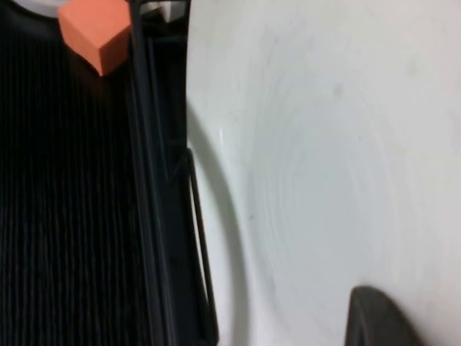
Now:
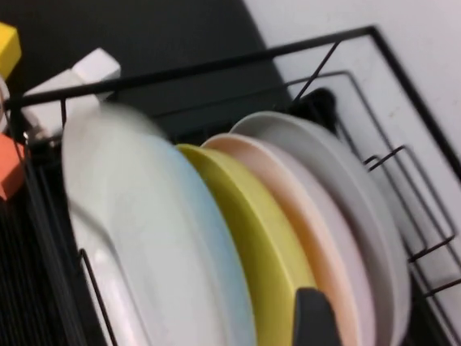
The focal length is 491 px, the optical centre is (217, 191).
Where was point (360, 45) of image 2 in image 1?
out of view
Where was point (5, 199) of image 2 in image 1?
[100, 74]
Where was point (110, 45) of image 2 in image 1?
out of view
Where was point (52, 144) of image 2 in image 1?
[167, 18]
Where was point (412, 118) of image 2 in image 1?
out of view
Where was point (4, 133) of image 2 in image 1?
out of view
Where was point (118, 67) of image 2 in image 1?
out of view
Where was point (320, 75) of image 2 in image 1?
out of view
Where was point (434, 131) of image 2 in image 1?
out of view
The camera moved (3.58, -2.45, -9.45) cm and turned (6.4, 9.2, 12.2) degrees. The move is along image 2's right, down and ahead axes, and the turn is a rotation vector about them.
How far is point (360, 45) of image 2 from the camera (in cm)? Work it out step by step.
Same point in image 1: out of view, so can't triangulate
Depth ~ 46.4 cm
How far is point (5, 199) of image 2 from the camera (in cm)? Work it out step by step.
Same point in image 1: (100, 74)
Lens distortion: small
With the camera's turn undone = (100, 74) rotated by (-6.4, -9.2, -12.2) degrees = (-2, 162)
Parallax in y = 162 - 199 = -37 px
Pixels from centre = 162 - 191 = -29 px
Depth = (focal length * move down - pixels from centre * move ahead) / parallax = (491 * (-2.45) - (-29) * (-9.45)) / (-37) = (-1202.95 - 274.05) / (-37) = -1477 / (-37) = 39.9 cm
